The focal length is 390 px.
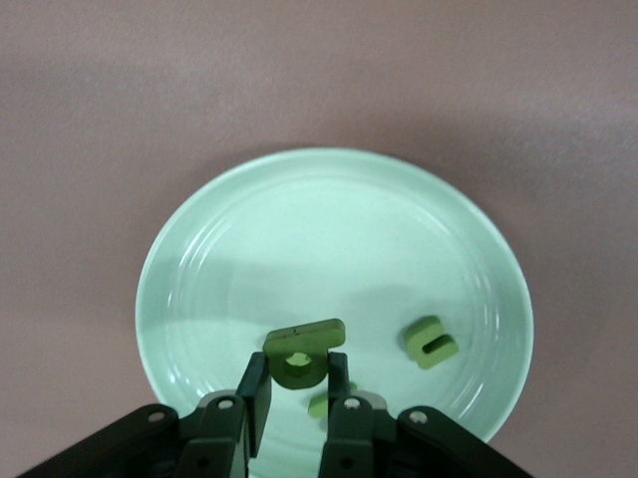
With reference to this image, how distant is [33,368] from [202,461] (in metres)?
0.23

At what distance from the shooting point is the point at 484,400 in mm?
205

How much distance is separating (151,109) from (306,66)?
0.08 metres

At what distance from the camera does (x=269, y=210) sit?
0.20 meters

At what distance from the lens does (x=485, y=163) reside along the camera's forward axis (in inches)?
7.42

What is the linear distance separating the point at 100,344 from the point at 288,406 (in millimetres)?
124

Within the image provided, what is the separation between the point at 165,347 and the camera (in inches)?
8.40

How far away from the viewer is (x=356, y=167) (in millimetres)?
175

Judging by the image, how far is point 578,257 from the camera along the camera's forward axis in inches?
7.81

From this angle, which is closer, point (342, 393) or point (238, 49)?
point (342, 393)

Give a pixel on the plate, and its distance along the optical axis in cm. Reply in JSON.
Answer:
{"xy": [200, 269], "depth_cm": 21.0}

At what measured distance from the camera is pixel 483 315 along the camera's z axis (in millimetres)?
201

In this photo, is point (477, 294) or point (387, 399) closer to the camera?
point (477, 294)

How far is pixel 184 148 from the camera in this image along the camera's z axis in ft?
0.65

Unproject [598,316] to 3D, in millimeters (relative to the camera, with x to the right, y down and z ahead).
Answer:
(150, 40, 207)

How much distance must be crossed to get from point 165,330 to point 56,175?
103 millimetres

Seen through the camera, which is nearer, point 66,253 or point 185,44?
point 185,44

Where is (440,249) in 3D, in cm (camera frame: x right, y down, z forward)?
(6.0, 0.3, 19.7)
